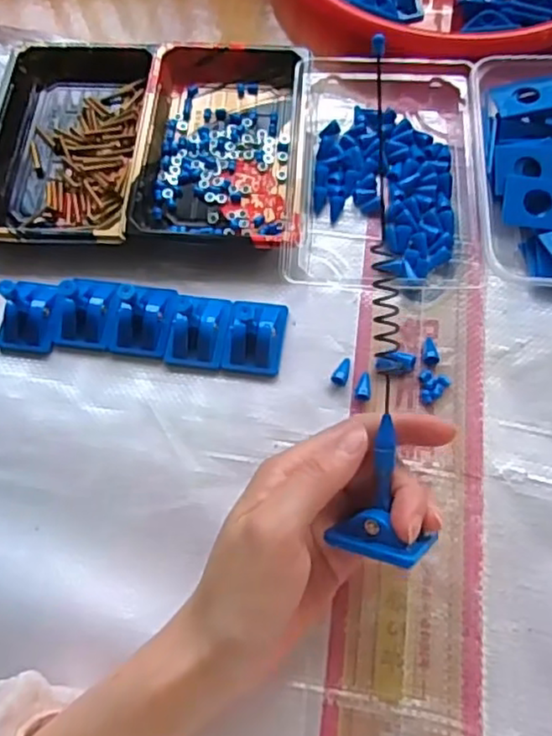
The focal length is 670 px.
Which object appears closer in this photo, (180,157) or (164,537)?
(164,537)

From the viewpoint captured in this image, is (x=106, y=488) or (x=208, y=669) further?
(x=106, y=488)

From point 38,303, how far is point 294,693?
0.26 metres

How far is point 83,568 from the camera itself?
36.7 centimetres

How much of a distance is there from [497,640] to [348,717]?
8.0cm

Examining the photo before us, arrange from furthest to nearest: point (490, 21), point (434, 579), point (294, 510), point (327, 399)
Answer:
point (490, 21) > point (327, 399) > point (434, 579) > point (294, 510)

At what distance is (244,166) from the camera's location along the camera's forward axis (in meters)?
0.44

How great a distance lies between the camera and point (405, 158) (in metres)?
0.43

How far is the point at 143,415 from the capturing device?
39.1cm

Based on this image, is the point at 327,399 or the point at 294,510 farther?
the point at 327,399

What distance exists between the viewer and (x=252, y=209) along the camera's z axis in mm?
432

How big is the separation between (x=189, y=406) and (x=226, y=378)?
0.087ft

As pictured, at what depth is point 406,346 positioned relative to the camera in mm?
393

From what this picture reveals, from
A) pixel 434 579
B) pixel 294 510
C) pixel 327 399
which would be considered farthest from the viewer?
pixel 327 399

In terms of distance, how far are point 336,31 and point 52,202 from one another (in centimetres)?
24.3

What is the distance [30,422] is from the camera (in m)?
0.40

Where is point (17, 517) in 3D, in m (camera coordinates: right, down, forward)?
(-0.139, 0.079, 0.379)

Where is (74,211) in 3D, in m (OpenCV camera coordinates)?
(-0.134, -0.105, 0.441)

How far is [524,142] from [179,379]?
0.26 meters

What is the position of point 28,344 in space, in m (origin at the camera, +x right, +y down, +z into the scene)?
(-0.149, -0.015, 0.410)

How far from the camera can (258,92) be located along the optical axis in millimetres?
465

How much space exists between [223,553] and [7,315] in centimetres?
21.4

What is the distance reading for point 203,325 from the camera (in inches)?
15.43
